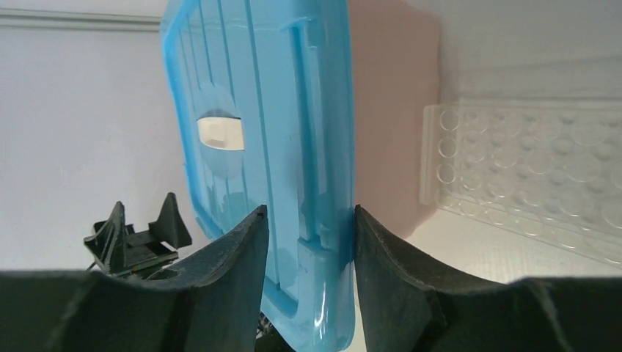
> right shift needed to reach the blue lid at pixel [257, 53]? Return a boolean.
false
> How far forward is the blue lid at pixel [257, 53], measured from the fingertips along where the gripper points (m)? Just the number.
0.065
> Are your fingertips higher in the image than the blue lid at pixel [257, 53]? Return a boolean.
false
